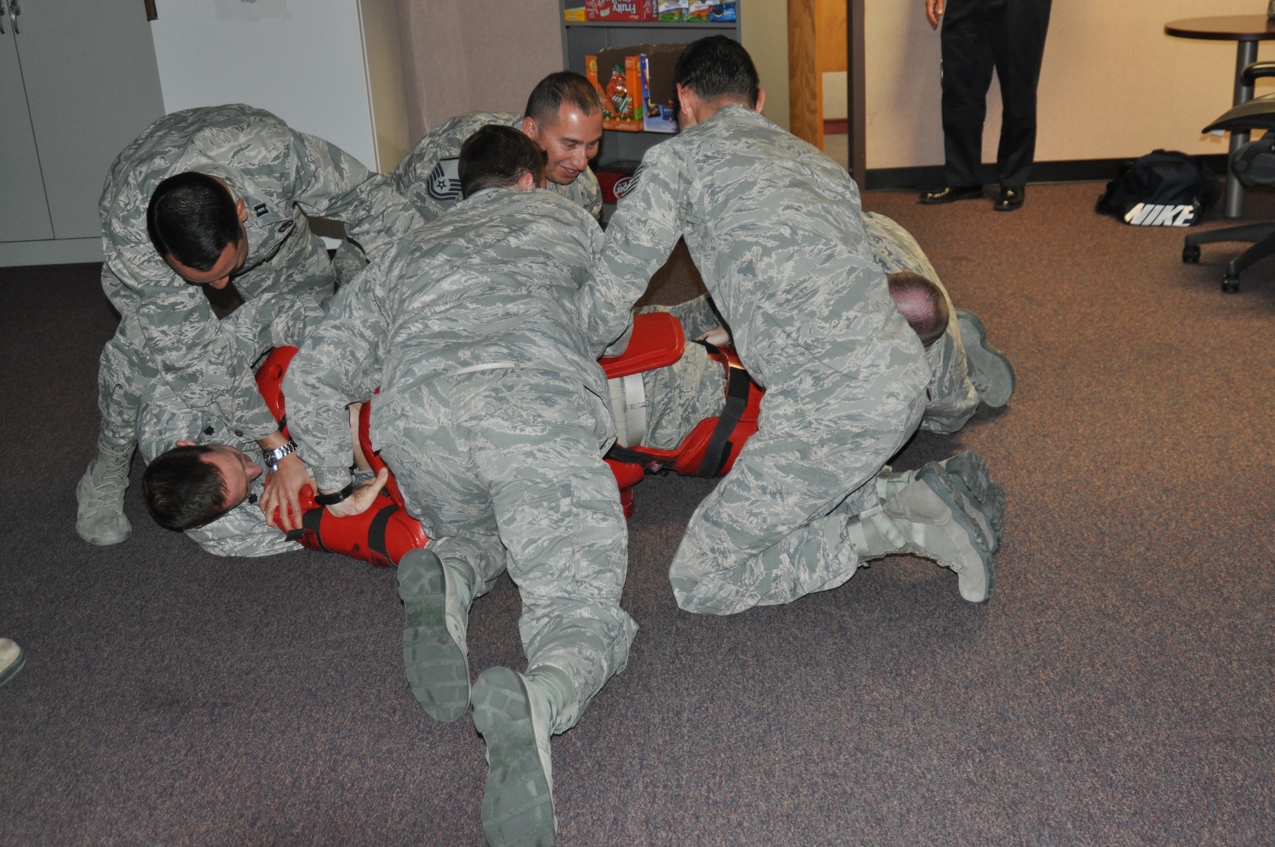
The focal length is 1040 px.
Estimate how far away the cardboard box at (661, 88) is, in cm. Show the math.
Opposite edges: (662, 44), (655, 132)
Actual size ~ 38.7 cm
Size in the image = sqrt((662 - 655)**2 + (132 - 44)**2) = 88 px
Depth = focal length * actual size / size in the image = 1040 * 38.7 / 88 = 457.4 cm
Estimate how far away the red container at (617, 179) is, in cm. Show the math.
Opposite edges: (594, 173), (635, 173)
Actual size ~ 19.3 cm
Size in the image = 635 - 594 = 41 px
Depth = focal length * actual size / size in the image = 1040 * 19.3 / 41 = 489.6 cm
